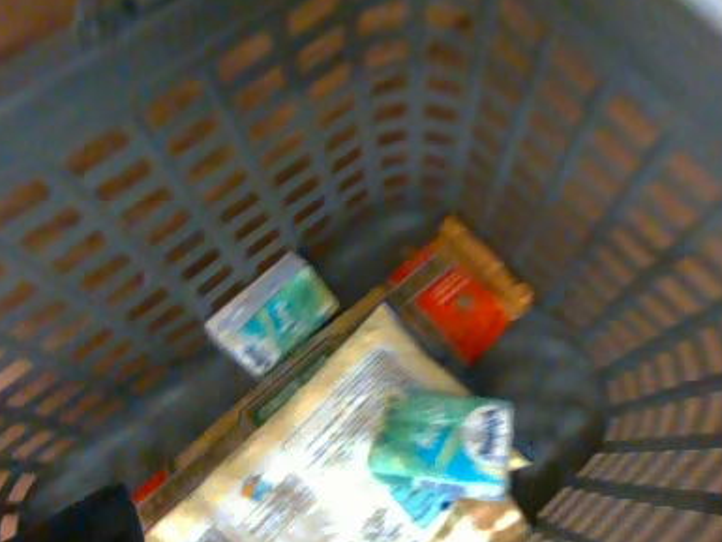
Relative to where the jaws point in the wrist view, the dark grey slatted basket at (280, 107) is 2.5 cm up.
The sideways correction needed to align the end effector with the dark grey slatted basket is 8.1 cm left.
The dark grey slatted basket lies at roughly 29.9 cm from the camera.
